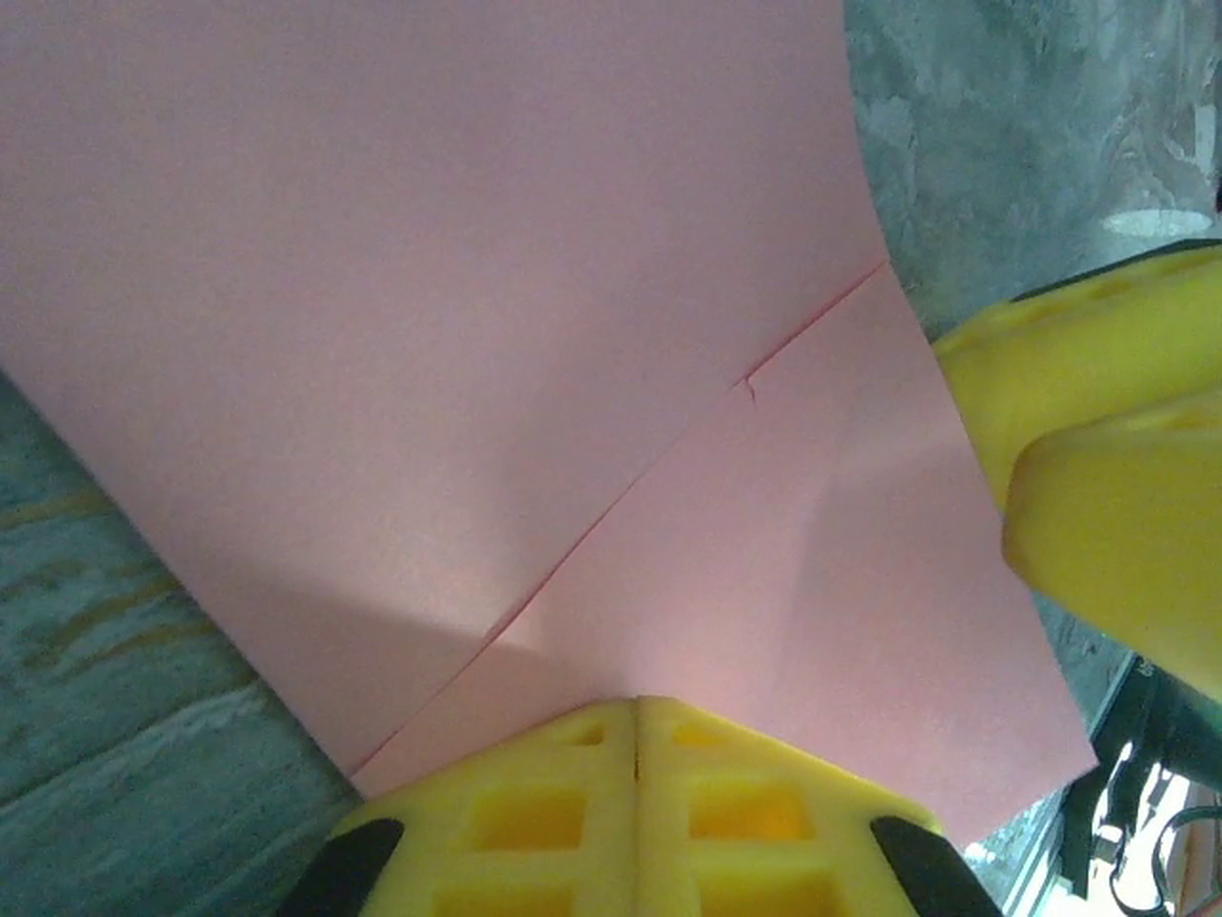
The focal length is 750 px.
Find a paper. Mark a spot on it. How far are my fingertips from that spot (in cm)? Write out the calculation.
Where the fingertips would meet: pixel (630, 741), depth ≈ 9.3 cm
Paper: pixel (379, 285), depth ≈ 6.1 cm
Forward = object depth - fingertip depth = 6.1 - 9.3 = -3.2 cm
Right of the fingertips ≈ -2.1 cm
Down from the fingertips ≈ -4.9 cm
Straight-line distance = √(forward² + right² + down²) = √((-3.2)² + (-2.1)² + (-4.9)²) = 6.2 cm
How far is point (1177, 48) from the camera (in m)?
0.196
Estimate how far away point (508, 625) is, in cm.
7.7
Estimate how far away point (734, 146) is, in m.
0.087
